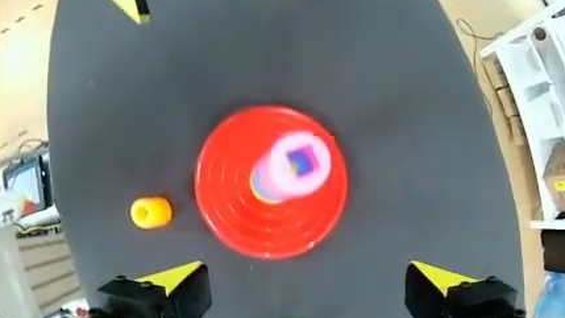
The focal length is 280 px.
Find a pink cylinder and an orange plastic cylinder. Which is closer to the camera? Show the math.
Pink cylinder: at (295, 168), depth ≈ 15.9 cm
Orange plastic cylinder: at (152, 211), depth ≈ 23.6 cm
Comparison: 15.9 < 23.6
Answer: pink cylinder
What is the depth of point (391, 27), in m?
0.386
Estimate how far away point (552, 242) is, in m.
1.236
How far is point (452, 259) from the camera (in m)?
0.366
